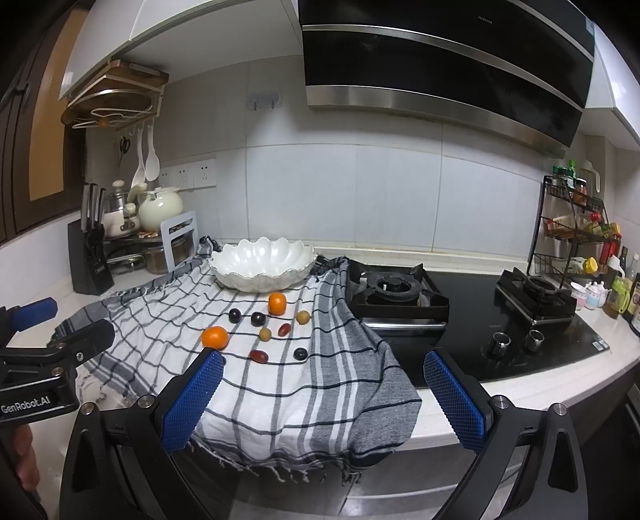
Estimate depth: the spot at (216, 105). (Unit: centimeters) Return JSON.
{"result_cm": 59.8}

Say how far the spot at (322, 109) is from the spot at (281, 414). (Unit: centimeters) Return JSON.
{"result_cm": 72.7}

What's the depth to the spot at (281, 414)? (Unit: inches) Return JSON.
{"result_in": 10.8}

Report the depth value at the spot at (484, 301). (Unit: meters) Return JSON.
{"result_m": 0.535}

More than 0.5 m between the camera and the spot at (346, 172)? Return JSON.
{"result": true}

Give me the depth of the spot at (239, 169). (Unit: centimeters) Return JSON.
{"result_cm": 68.8}

